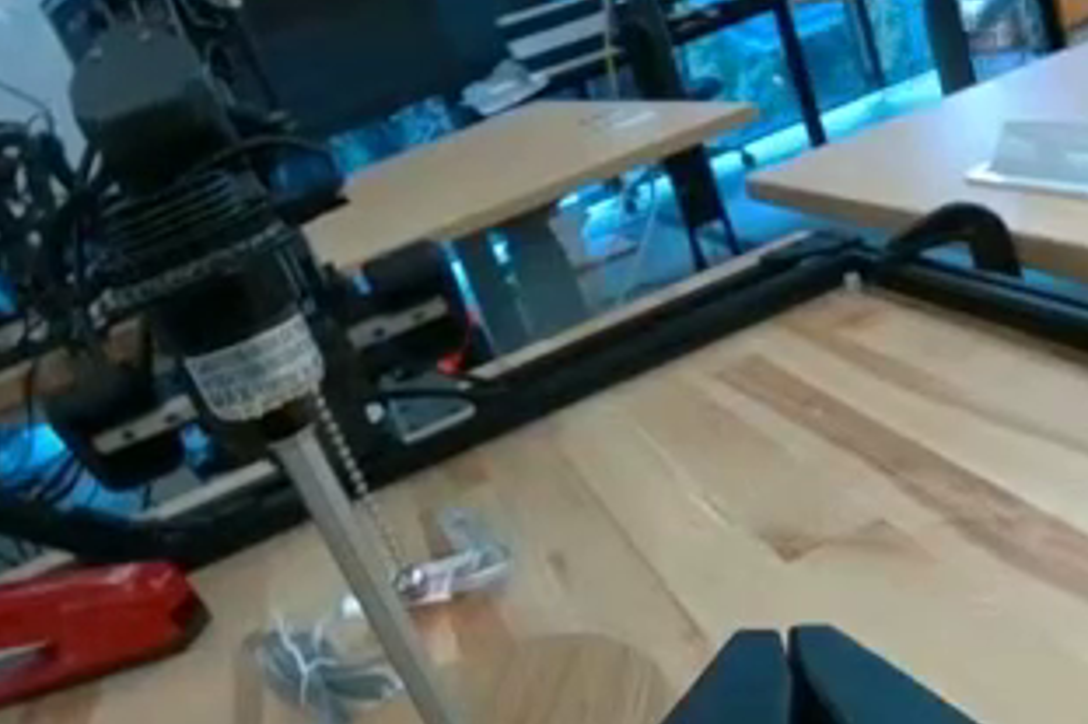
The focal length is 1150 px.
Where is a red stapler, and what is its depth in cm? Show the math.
Position in the image: (82, 620)
Edges: (28, 580), (59, 688)
Size in pixels = √((59 - 28)² + (688 - 580)²) = 112 px
True size ≈ 6.0 cm
Distance = focal length · true size / size in pixels = 1150 · 6.0 / 112 = 61.6 cm
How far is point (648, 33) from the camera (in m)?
3.31
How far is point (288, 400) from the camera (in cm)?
30.2
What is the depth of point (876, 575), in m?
0.45
